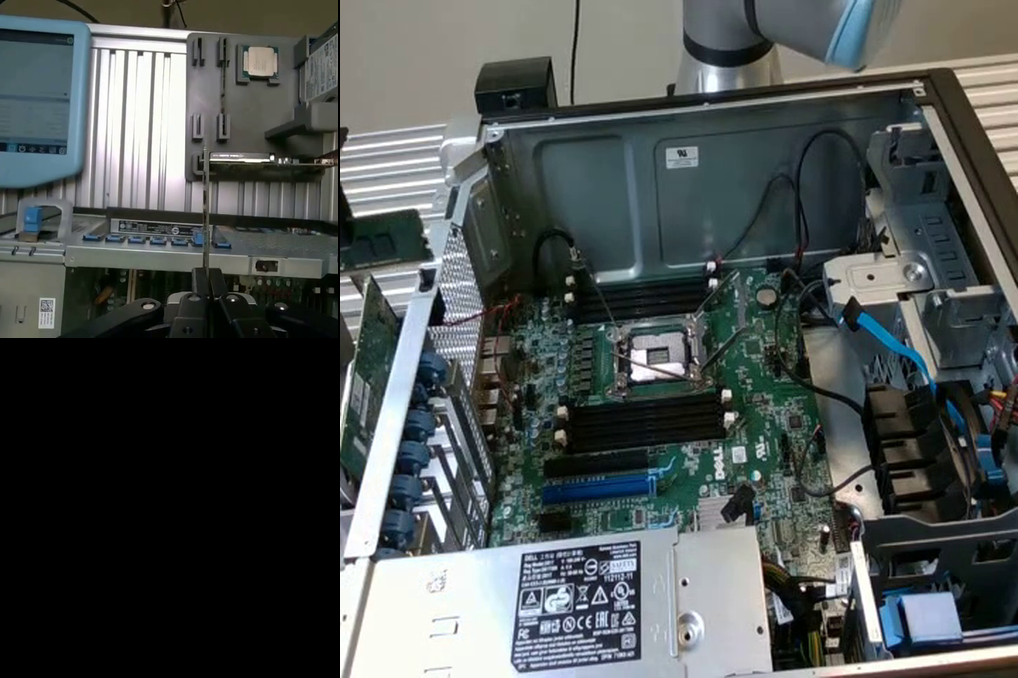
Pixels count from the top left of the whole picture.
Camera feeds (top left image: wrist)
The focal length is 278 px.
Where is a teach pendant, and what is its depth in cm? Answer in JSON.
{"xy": [16, 91], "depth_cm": 36.4}
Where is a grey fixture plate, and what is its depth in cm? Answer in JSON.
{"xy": [255, 119], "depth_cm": 40.7}
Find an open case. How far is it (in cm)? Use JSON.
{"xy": [171, 256], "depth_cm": 23.6}
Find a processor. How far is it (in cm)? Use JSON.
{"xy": [259, 62], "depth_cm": 39.5}
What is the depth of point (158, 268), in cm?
23.5
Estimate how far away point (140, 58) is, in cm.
41.2
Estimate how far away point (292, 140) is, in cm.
40.9
